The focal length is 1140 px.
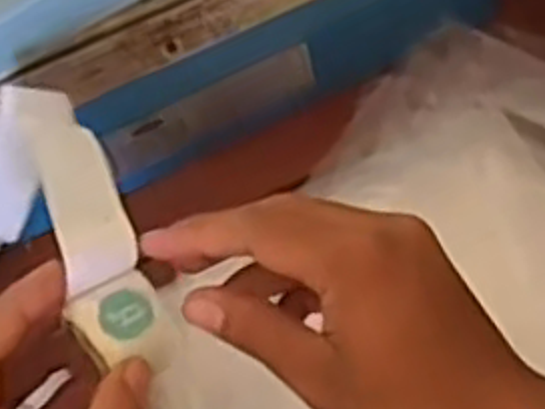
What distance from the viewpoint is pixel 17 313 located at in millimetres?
430

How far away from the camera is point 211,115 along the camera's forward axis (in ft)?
2.05

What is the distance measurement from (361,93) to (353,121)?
19 mm

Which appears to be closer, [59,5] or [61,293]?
[61,293]

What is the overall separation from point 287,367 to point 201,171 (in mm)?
232

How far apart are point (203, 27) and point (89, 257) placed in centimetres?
18.4

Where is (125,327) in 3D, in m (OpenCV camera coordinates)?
(-0.057, 0.047, 0.448)

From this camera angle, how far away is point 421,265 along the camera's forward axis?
42.3 centimetres

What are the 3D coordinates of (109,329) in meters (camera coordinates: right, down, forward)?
(-0.063, 0.048, 0.446)

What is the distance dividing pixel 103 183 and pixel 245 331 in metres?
0.09

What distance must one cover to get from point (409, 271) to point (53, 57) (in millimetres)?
255

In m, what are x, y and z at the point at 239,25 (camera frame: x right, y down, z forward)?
(-0.018, -0.095, 0.599)

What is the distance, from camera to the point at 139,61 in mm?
589

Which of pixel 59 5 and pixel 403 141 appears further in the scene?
pixel 403 141

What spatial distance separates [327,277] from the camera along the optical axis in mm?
416

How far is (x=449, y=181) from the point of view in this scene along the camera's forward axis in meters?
0.61

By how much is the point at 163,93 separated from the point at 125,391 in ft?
0.71

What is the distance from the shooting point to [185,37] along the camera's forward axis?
0.59 metres

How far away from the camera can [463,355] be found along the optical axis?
0.41 m

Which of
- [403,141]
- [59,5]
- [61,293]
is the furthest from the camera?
[403,141]

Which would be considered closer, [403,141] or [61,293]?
[61,293]

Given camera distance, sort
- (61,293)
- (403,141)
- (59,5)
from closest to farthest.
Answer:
(61,293) < (59,5) < (403,141)

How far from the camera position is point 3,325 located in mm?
426
